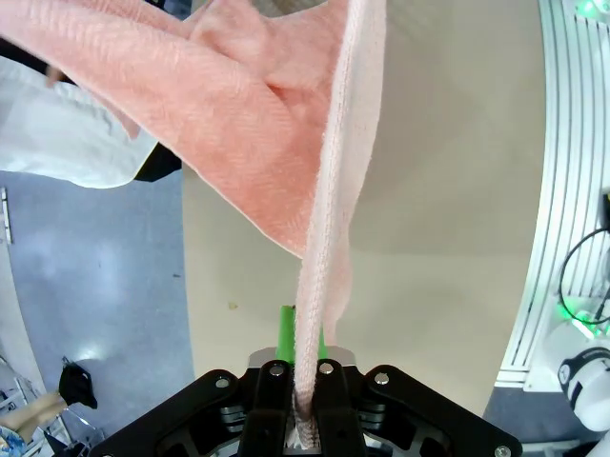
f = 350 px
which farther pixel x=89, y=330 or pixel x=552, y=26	pixel x=89, y=330
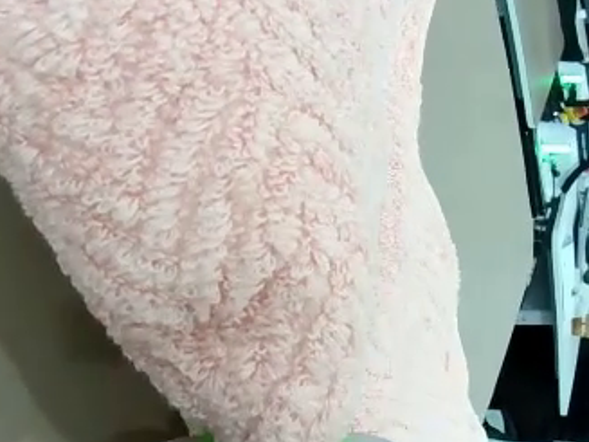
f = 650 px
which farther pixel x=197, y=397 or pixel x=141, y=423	pixel x=141, y=423
